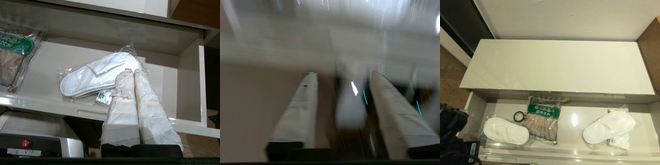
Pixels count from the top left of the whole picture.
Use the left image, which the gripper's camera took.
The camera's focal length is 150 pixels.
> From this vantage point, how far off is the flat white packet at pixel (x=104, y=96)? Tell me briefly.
The camera is 47.2 cm from the flat white packet at pixel (x=104, y=96).
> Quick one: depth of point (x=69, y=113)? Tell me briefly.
Roughly 33.6 cm.
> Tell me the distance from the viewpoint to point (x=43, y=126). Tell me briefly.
61.8 cm from the camera.
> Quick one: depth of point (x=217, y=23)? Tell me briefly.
35.2 cm or so.
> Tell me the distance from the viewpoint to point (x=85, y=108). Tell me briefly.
It's roughly 33.9 cm from the lens.
